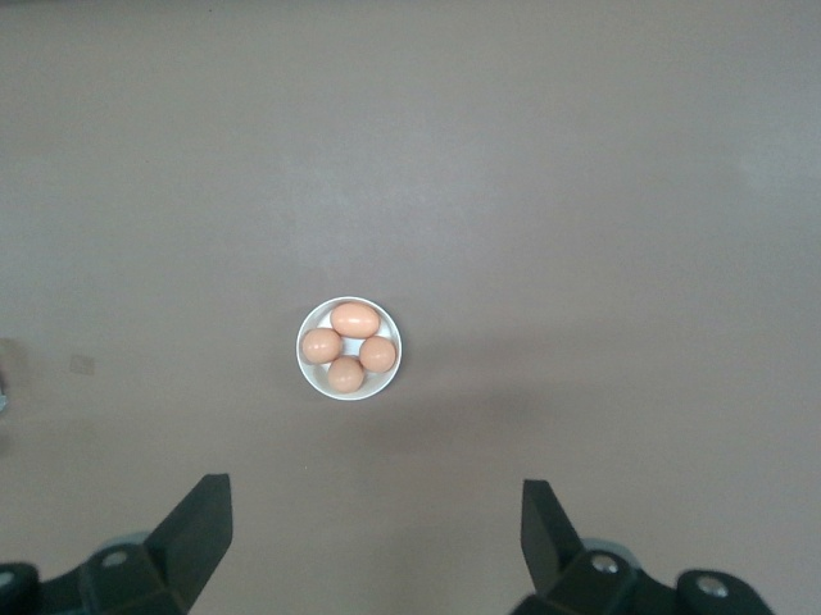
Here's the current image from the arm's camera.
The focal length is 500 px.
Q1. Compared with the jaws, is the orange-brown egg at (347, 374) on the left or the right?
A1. Left.

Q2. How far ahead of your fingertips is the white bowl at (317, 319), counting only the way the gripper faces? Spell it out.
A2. Four hundred twenty-six millimetres.

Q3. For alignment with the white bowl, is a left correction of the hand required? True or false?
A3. True.

